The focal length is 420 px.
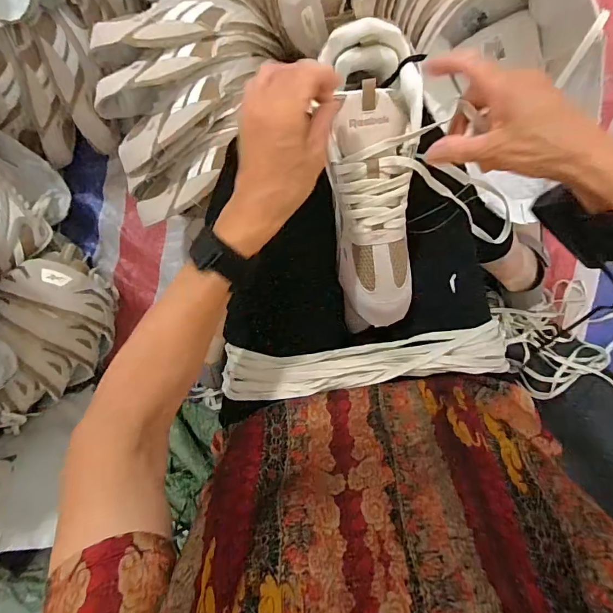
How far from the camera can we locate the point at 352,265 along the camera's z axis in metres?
0.416

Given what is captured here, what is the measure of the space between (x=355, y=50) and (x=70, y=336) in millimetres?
507

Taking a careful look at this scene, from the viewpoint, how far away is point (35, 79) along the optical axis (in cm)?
61.2

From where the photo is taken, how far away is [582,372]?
27.92 inches

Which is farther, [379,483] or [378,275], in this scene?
[378,275]

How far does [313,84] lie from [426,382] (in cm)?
28.1

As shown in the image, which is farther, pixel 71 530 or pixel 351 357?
pixel 351 357

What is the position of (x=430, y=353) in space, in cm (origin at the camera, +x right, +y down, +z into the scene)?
(12.3, 4.6, 42.1)

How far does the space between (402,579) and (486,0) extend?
0.525m

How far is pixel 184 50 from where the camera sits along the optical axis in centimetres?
50.7

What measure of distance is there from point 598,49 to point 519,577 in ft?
1.426

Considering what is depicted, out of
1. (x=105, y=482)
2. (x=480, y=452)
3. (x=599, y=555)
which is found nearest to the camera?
(x=599, y=555)

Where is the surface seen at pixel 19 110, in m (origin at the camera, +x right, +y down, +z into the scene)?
(-0.428, -0.293, 0.634)

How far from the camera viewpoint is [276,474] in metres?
0.333

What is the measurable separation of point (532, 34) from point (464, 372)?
13.74 inches

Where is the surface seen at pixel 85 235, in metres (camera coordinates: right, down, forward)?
(-0.381, -0.123, 0.731)

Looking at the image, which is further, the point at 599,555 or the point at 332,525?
the point at 332,525

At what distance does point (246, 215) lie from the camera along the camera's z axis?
30.8 centimetres

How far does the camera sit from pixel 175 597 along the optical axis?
212 millimetres

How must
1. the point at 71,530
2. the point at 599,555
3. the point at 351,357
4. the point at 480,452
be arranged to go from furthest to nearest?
the point at 351,357 → the point at 480,452 → the point at 71,530 → the point at 599,555

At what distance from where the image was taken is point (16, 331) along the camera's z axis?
1.824ft

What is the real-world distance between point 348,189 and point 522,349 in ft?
1.629

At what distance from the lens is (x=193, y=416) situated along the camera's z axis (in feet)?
2.471
